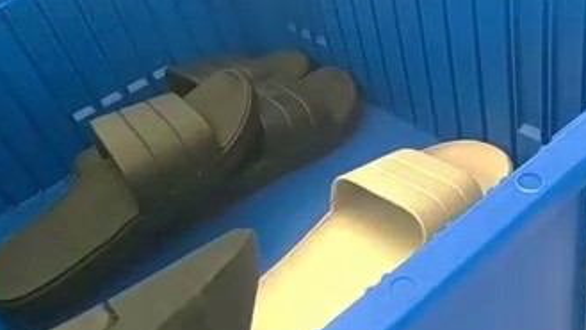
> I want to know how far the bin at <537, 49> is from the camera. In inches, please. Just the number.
16.0
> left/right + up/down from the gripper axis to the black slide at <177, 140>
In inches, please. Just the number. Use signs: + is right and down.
[-6.9, 3.7]
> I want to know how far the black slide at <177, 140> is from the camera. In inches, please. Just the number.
18.5
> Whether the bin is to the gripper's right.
Yep.
